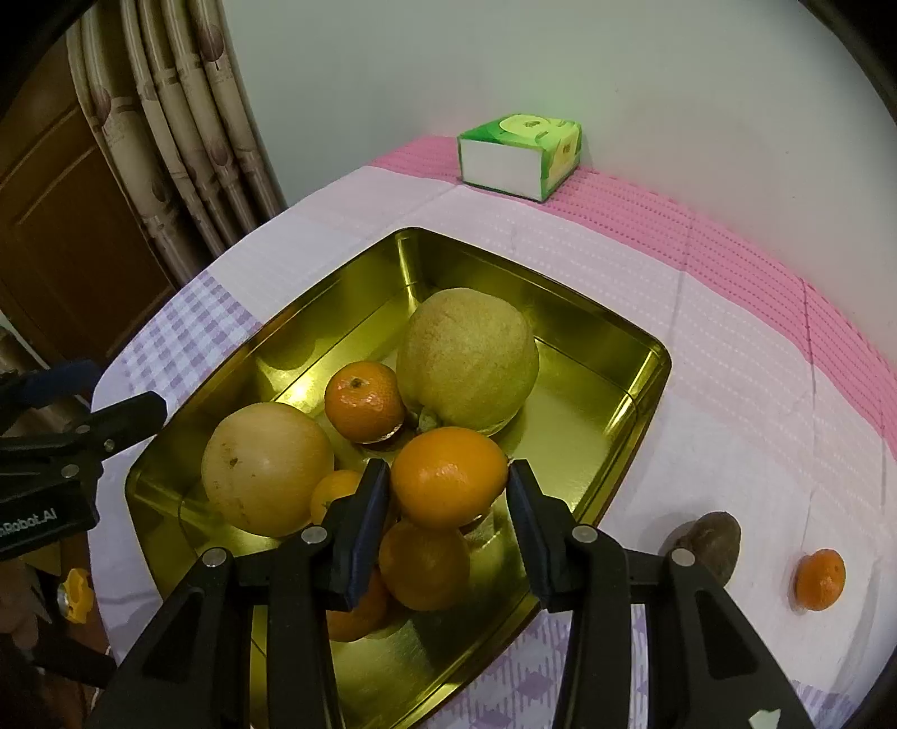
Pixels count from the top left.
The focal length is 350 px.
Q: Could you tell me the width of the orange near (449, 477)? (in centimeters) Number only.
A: 3.3
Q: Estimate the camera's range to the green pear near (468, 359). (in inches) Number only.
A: 5.1
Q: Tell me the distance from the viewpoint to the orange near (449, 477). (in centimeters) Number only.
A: 9.1
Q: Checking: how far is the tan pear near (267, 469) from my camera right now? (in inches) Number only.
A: 4.9
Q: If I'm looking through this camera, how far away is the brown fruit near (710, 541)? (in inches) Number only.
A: 4.0
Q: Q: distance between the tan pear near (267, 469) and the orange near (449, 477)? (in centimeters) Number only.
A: 8.2
